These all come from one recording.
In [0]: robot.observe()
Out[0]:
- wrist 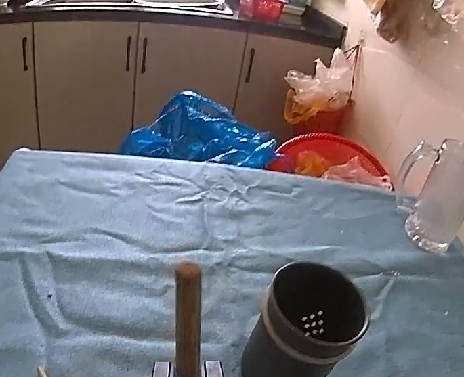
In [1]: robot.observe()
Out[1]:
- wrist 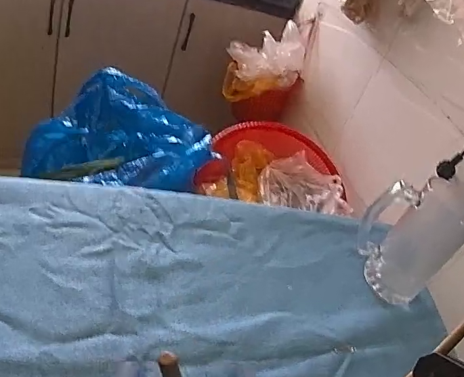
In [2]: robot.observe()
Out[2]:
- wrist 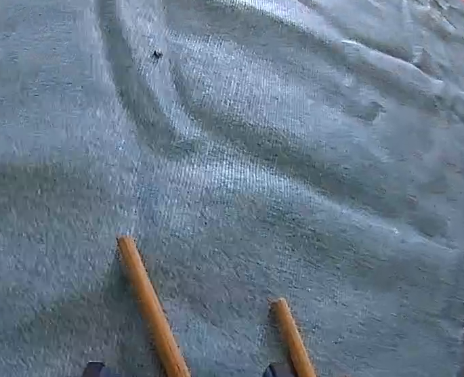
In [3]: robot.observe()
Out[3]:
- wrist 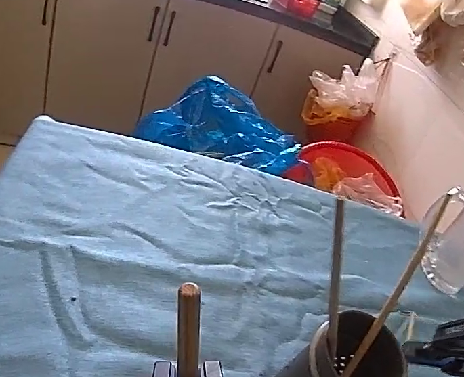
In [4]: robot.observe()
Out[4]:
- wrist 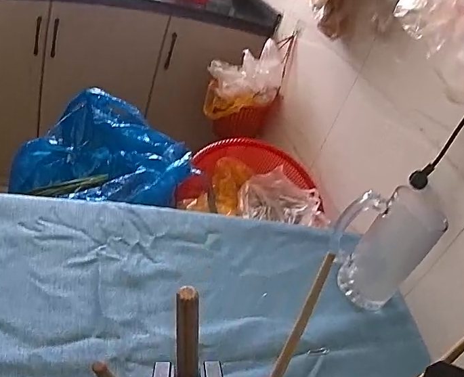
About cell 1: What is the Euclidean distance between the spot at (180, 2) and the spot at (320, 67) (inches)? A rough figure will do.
18
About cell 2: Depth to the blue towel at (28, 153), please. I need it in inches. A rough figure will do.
5
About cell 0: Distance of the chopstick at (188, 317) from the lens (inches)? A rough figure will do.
4
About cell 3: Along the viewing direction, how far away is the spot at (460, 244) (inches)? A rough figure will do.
21
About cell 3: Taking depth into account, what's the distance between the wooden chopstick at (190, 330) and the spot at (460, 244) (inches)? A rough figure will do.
22
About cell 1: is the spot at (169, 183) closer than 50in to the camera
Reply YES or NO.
YES
